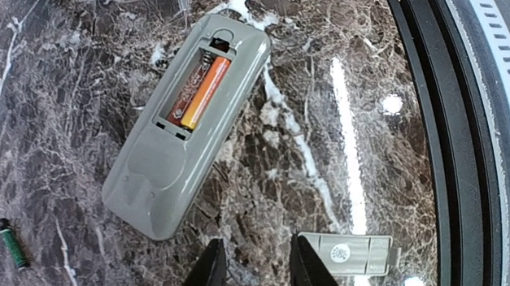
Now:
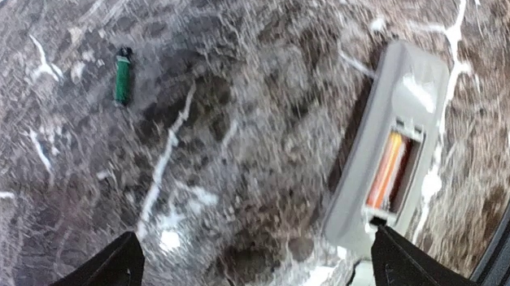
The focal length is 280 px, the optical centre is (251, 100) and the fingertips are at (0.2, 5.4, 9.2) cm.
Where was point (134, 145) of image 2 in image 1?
out of view
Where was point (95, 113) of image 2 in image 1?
[18, 284]
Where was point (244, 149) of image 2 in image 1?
[116, 245]
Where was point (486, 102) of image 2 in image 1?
[316, 32]
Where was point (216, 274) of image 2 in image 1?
out of view
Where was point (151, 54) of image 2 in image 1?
[19, 213]
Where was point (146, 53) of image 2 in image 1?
[15, 213]
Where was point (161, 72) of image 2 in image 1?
[32, 223]
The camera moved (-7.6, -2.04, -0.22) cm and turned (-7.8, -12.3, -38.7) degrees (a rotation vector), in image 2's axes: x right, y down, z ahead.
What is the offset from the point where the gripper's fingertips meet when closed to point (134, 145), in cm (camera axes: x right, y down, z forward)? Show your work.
Match in image 1: out of view, so can't triangulate
Estimated depth ≈ 17.0 cm
Right of the camera ≈ -7.6 cm
Down from the camera ≈ 2.9 cm
Offset = (right, down, depth) - fingertips = (-7.6, 2.9, 17.0) - (0.2, 5.4, 9.2) = (-7.8, -2.5, 7.8) cm
If I closed now, would that point be between the fingertips? no
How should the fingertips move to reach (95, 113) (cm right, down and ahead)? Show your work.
Match in image 1: (18, 284)
Lens distortion: too large to triangulate
Estimated depth ≈ 17.7 cm
Right of the camera ≈ -11.1 cm
Down from the camera ≈ 0.9 cm
Offset = (right, down, depth) - fingertips = (-11.1, 0.9, 17.7) - (0.2, 5.4, 9.2) = (-11.3, -4.5, 8.5) cm
If I closed now, would that point be between the fingertips? no
